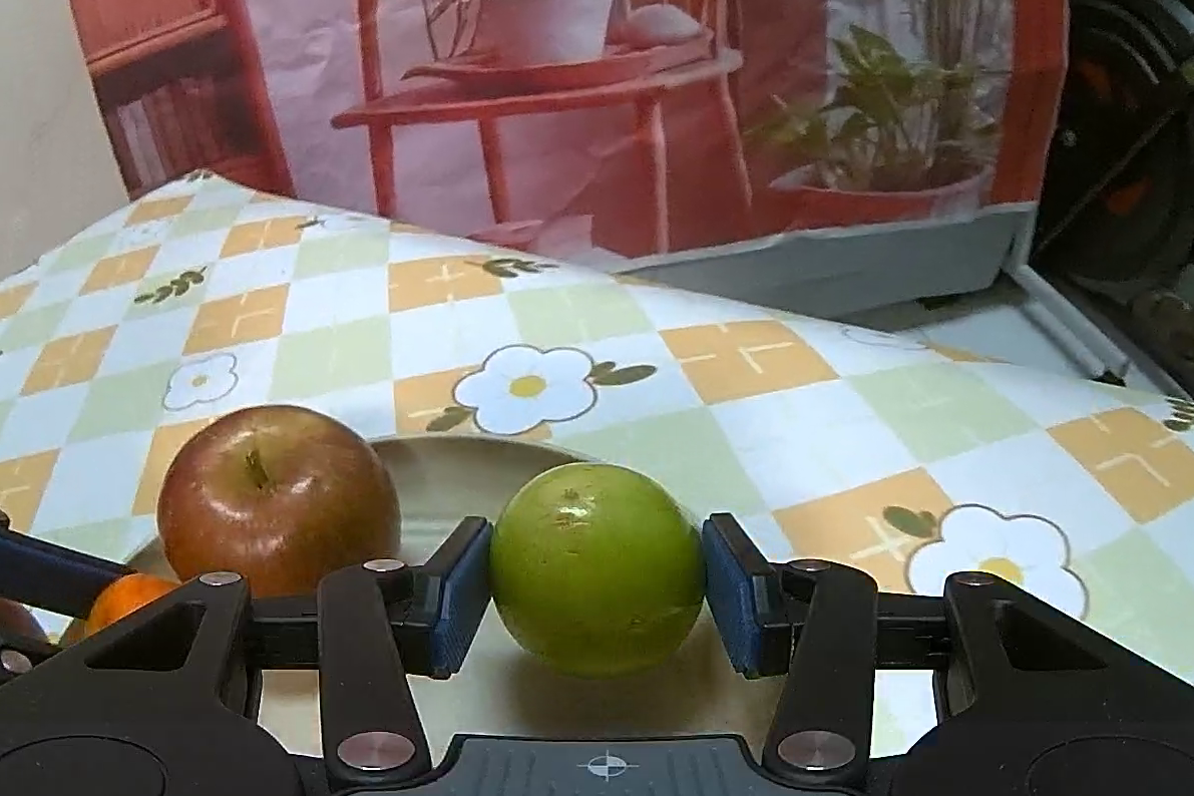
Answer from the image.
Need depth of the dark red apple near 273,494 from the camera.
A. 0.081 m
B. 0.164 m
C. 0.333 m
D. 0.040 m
B
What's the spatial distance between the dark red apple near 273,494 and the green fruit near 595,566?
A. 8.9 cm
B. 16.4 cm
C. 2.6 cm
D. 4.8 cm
A
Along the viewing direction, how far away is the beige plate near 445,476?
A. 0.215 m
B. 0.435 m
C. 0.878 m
A
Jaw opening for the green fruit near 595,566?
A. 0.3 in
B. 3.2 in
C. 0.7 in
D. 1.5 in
D
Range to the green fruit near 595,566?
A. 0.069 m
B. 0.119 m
B
